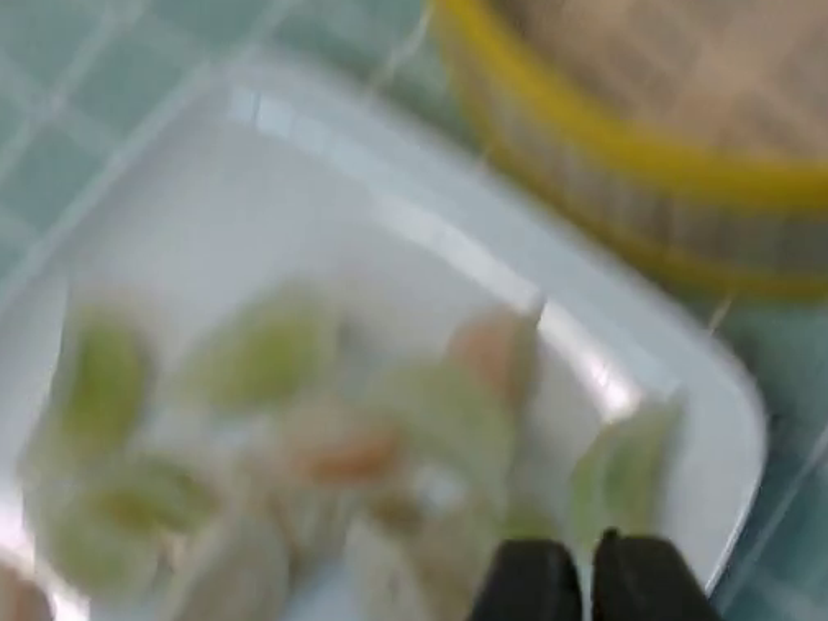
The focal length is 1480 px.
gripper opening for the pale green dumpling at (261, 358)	32 mm
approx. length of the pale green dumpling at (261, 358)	53 mm
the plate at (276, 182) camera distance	501 mm
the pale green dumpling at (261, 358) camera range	465 mm
